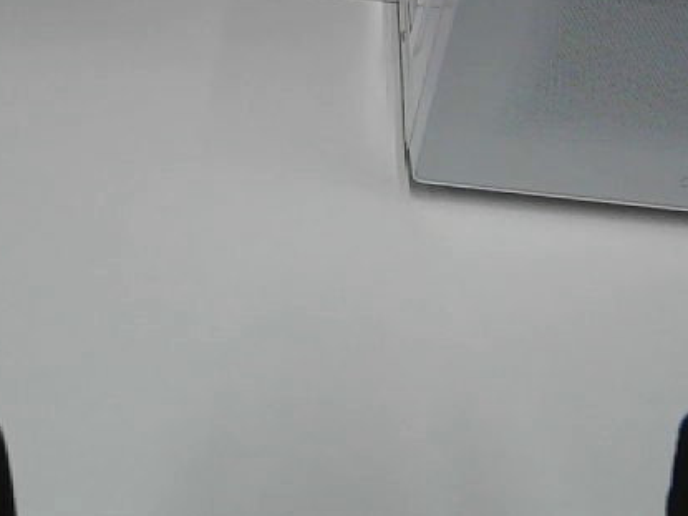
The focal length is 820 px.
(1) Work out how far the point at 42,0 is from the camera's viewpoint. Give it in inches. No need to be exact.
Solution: 25
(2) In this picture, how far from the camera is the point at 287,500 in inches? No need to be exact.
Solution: 15
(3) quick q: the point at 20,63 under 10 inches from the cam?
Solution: No.
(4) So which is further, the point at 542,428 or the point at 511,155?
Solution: point at 511,155
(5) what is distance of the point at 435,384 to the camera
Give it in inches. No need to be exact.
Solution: 17
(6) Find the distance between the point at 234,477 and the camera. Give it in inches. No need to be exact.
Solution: 15
